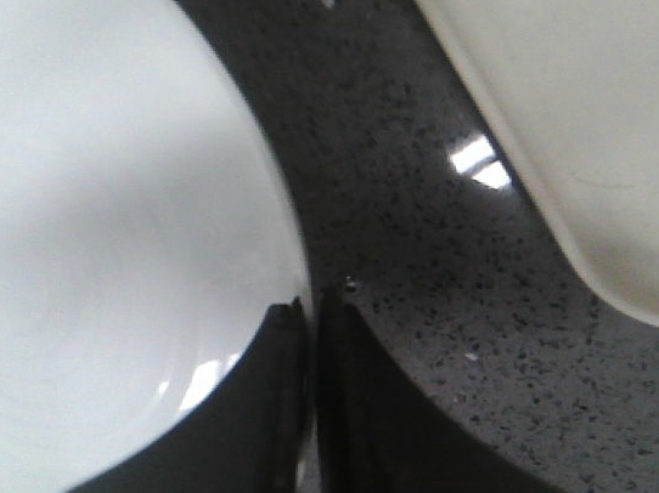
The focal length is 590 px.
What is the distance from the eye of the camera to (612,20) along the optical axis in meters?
0.13

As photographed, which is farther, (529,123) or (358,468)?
(529,123)

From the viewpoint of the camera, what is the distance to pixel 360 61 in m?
0.14

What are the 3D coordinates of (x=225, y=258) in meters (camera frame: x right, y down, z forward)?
(-0.027, 0.003, 0.154)

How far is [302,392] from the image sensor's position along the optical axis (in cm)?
9.8

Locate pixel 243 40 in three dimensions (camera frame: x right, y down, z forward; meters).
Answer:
(-0.021, -0.049, 0.140)

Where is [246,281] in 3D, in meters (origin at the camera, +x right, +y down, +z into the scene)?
(-0.022, 0.009, 0.155)

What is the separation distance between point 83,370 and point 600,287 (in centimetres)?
13.9

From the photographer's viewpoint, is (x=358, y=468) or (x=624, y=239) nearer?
(x=358, y=468)

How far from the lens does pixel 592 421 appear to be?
158 millimetres

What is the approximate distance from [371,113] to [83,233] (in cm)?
8.3

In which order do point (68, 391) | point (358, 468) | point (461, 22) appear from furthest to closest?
point (68, 391)
point (461, 22)
point (358, 468)

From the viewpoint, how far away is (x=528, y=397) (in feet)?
0.52

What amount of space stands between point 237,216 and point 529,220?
0.235 ft

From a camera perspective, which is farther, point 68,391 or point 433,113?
point 68,391

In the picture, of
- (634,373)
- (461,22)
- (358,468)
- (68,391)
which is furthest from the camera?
(68,391)

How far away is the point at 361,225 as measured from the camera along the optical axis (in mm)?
151

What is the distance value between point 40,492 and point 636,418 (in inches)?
6.69

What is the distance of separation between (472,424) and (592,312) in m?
0.04

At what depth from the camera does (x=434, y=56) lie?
5.39 inches

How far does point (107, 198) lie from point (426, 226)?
0.08m

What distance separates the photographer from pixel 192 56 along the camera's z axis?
0.14m

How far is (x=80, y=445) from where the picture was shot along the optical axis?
0.583 feet
